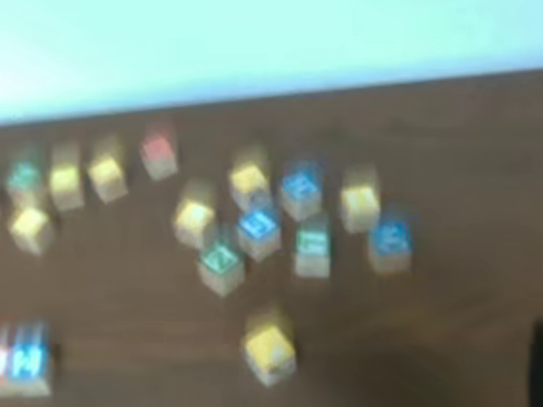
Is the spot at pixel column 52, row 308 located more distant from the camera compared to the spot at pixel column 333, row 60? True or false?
False
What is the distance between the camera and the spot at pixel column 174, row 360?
It's 532 mm away.
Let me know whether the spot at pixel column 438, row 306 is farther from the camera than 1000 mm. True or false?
False
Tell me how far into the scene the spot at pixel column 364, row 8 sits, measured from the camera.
694 mm or so.
